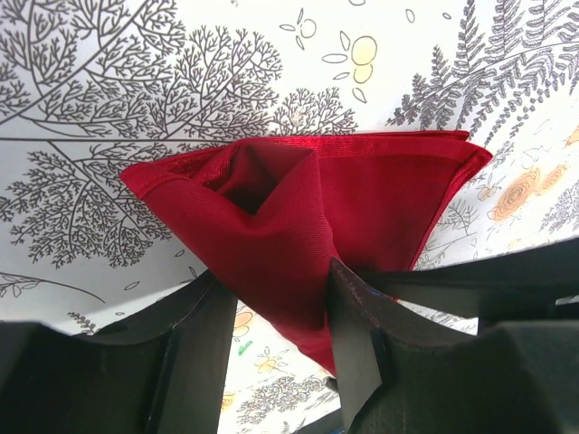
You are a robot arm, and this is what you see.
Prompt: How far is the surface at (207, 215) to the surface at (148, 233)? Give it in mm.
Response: About 31 millimetres apart.

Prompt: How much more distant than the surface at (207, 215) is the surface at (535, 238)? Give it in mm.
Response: Close to 223 millimetres.

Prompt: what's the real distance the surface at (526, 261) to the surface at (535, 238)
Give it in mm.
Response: 220 millimetres

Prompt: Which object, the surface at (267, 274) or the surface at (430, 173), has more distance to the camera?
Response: the surface at (430, 173)

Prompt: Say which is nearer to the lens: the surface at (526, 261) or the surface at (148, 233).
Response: The surface at (148, 233) sits closer.

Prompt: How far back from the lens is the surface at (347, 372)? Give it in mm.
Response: About 91 millimetres.

